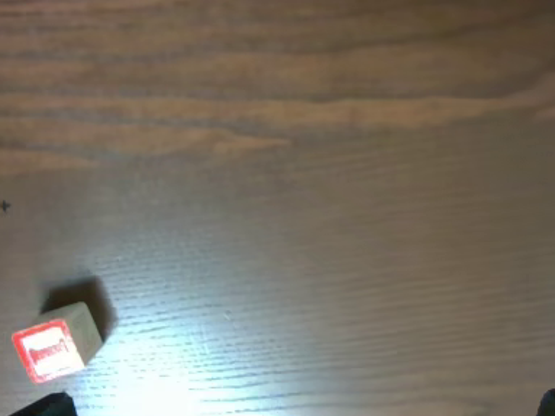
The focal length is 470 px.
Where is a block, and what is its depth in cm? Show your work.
Pixel: (58, 344)
Edges: (46, 314), (71, 372)
Size in pixels = √((71 − 46)² + (372 − 314)²) = 63 px
Actual size ≈ 3.4 cm
Depth = focal length × actual size / size in pixels = 470 × 3.4 / 63 = 25.4 cm
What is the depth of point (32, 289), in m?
0.268
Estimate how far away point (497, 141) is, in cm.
26.6
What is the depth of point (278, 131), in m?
0.258
